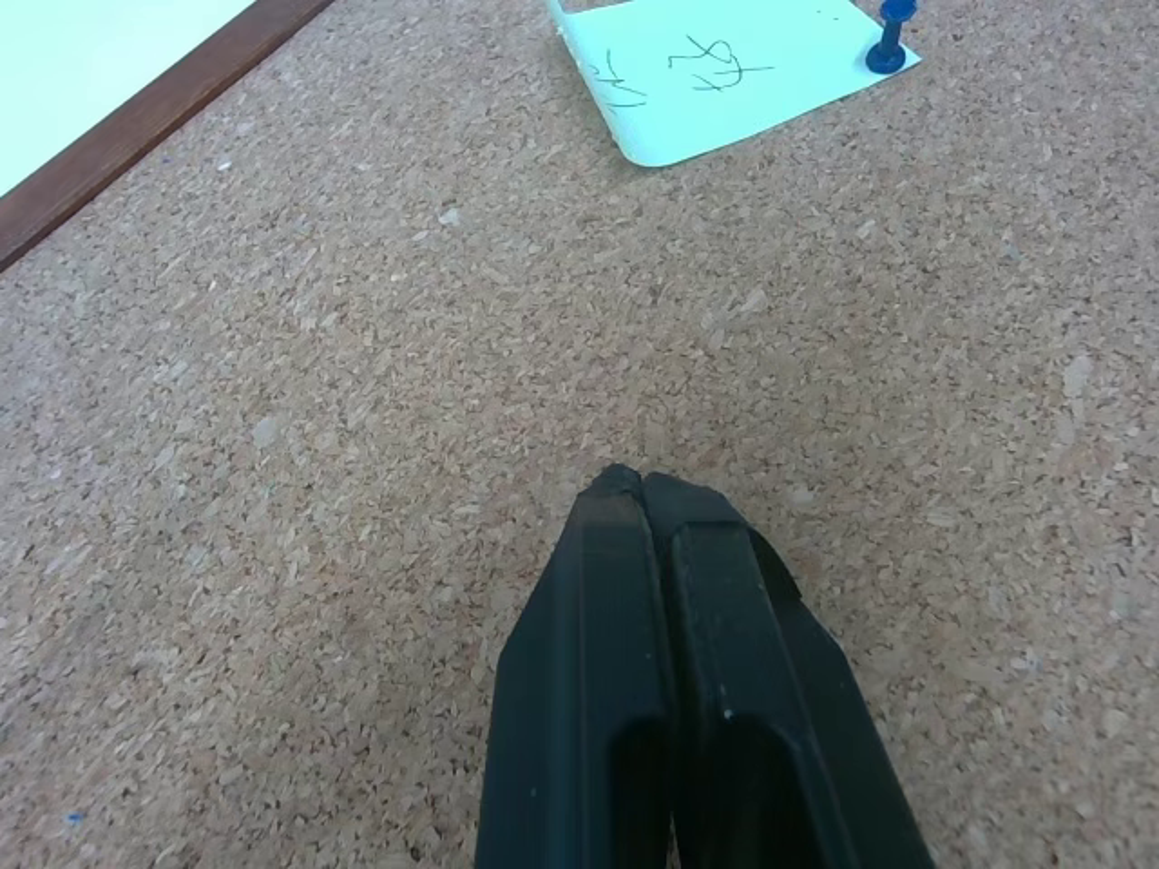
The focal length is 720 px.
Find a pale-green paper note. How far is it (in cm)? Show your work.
Position in the image: (725, 66)
Endpoints: (585, 84), (875, 84)
Size in the image = 875 − 585 = 290 px
Actual size ≈ 6.0 cm
Distance from the camera = focal length × actual size / size in the image = 720 × 6.0 / 290 = 14.9 cm
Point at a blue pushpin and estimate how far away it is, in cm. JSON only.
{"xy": [886, 38], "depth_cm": 14.2}
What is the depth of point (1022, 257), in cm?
11.8
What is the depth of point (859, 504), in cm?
10.2
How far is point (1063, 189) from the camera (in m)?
0.124
